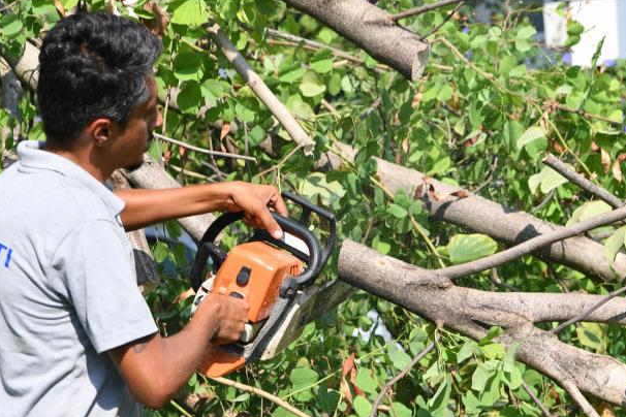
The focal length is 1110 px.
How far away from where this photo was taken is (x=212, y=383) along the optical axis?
295 centimetres

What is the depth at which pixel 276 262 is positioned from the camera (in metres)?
2.24

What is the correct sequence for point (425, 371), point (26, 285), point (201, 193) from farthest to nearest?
point (425, 371) > point (201, 193) > point (26, 285)

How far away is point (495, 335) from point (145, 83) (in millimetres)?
983

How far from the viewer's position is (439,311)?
2.68 m

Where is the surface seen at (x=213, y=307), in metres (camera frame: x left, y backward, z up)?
(0.19, -2.09, -0.19)

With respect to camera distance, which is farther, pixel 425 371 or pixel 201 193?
pixel 425 371

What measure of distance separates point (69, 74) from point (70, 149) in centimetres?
14

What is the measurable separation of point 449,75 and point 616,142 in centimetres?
55

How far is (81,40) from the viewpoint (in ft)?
6.72

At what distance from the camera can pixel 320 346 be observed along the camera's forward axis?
3061 millimetres

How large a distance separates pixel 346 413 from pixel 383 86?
43.9 inches

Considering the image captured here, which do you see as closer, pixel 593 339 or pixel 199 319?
pixel 199 319

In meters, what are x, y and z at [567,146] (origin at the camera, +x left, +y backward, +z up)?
(-0.76, -3.35, 0.19)

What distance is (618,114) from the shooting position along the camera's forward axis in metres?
3.55

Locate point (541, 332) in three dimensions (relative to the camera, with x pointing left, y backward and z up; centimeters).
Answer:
(-54, -263, -29)

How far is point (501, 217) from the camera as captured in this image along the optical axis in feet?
9.84

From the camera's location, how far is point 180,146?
314 centimetres

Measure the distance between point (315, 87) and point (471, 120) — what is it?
0.47 meters

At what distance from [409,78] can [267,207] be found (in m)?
0.70

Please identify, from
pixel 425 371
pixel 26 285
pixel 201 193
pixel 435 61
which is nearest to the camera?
pixel 26 285

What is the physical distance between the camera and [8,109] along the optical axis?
3333mm

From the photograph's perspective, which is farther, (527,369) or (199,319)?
(527,369)
